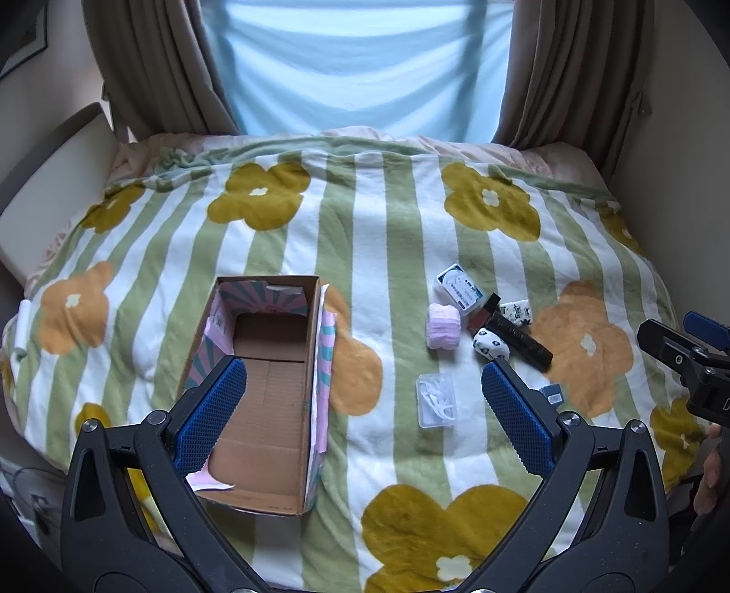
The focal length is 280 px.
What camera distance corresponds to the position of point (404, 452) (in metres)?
0.333

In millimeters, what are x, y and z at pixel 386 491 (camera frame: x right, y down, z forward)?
(30, 245, 296)

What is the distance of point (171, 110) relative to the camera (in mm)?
630

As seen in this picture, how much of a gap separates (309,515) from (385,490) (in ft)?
0.339

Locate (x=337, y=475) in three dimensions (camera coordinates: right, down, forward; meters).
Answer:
(-0.033, 0.227, 0.308)

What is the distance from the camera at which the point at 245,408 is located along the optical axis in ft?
1.143

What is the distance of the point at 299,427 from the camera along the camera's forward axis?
339 mm

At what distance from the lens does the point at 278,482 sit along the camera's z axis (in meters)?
0.290

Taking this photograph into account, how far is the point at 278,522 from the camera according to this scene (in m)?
0.260

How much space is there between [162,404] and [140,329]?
0.513ft

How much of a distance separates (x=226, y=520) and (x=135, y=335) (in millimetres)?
355

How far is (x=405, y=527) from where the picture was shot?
261 millimetres

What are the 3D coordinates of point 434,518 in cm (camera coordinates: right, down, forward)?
(9.1, 27.8, 26.6)

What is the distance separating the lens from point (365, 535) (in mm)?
256

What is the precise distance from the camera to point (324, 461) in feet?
1.036
